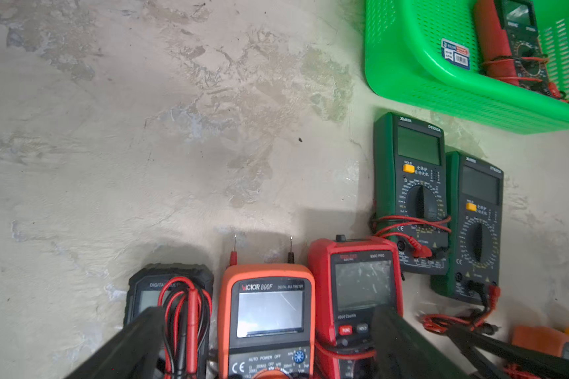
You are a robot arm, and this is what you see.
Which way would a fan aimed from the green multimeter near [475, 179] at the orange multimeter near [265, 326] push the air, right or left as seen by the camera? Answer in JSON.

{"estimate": "left"}

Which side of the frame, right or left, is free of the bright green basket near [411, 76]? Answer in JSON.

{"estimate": "left"}

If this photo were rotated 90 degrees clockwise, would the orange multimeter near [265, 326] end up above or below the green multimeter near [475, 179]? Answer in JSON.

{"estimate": "above"}

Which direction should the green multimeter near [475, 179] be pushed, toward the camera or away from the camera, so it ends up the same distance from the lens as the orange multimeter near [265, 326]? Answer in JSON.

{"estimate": "toward the camera"}

